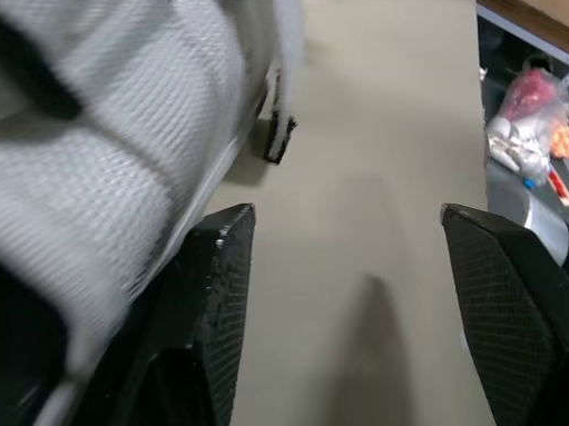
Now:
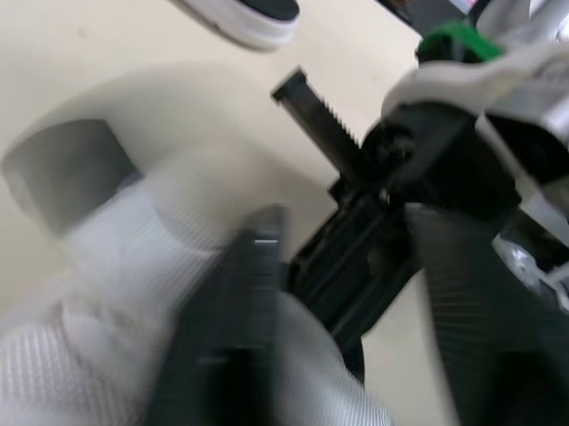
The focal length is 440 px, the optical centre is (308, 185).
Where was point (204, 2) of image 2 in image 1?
out of view
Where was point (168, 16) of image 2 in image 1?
out of view
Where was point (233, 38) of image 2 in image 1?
out of view
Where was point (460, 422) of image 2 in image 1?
on the gripper
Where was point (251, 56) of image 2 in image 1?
out of view
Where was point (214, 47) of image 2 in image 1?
out of view
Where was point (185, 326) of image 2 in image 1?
on the gripper
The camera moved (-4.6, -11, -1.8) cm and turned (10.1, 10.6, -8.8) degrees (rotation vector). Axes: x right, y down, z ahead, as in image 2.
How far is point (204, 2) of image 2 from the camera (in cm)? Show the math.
In image 1: out of view, so can't triangulate
Depth ≈ 27.7 cm
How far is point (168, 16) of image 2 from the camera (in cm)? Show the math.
In image 1: out of view, so can't triangulate
Depth ≈ 26.5 cm
